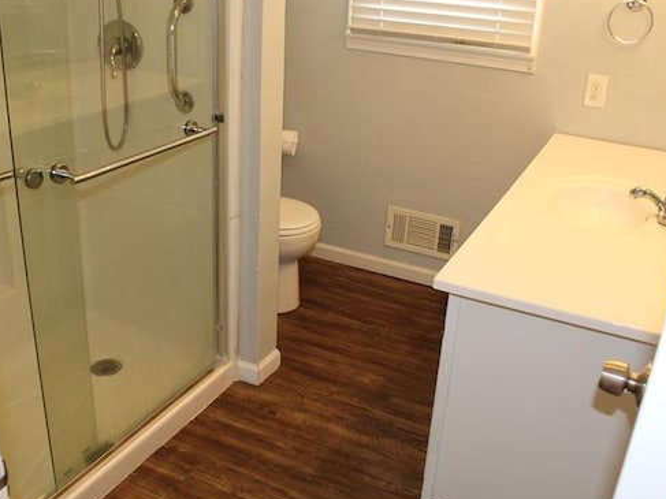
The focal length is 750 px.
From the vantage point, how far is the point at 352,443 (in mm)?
2514

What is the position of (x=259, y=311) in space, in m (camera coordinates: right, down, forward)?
(-0.26, 0.22, 2.69)

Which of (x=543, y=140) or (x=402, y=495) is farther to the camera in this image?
(x=543, y=140)

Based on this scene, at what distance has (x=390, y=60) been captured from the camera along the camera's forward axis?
10.9ft

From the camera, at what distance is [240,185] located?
8.37ft

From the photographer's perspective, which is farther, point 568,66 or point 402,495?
point 568,66

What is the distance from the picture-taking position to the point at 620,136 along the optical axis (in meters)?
3.00

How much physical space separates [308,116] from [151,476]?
6.26 feet

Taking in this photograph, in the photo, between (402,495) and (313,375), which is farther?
(313,375)

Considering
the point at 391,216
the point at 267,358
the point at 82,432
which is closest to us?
the point at 82,432

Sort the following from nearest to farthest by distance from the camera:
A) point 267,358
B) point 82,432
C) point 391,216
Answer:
1. point 82,432
2. point 267,358
3. point 391,216

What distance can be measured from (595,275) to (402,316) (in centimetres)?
152

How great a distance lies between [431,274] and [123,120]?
1776mm

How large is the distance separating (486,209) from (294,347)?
1.08 metres

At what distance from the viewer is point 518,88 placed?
10.2 feet

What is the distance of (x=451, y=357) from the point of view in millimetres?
1899

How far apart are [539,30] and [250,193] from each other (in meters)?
1.38

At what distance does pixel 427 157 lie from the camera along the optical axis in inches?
134

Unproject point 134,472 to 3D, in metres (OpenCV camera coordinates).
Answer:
(-0.61, 0.69, 2.33)

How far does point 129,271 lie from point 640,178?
1768 mm

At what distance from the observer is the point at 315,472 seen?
2373 mm

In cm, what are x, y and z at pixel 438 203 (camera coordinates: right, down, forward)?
(49, -21, 346)

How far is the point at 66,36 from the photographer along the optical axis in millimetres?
2048
